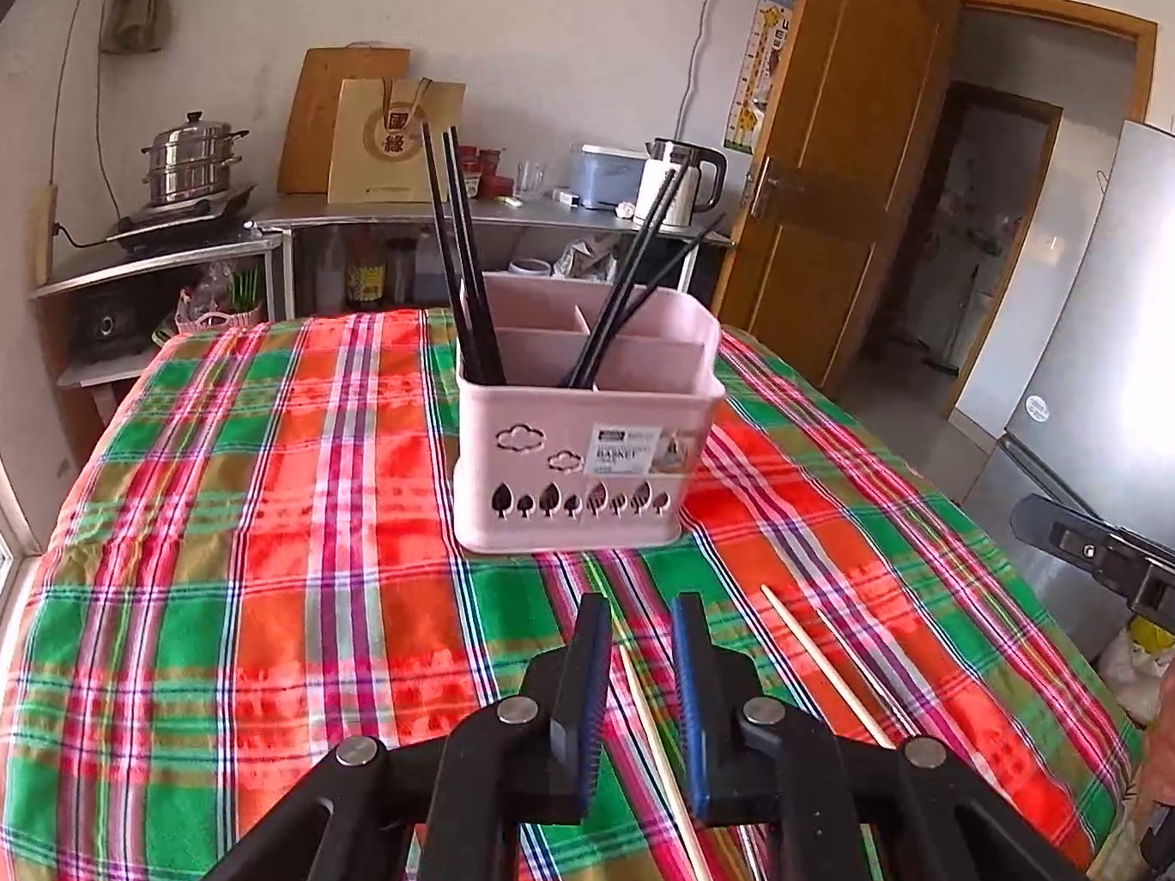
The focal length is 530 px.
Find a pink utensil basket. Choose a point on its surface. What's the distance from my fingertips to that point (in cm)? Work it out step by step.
Where the fingertips would meet: at (644, 609), depth ≈ 13.1 cm
Pink utensil basket: at (554, 469), depth ≈ 28.8 cm
Ahead = object depth - fingertip depth = 28.8 - 13.1 = 15.7 cm
Right of the fingertips ≈ -5.0 cm
Down from the fingertips ≈ -3.6 cm
Distance = √(ahead² + right² + down²) = √(15.7² + (-5.0)² + (-3.6)²) = 16.9 cm
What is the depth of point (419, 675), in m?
0.226
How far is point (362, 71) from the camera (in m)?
0.952
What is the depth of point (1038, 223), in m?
1.947
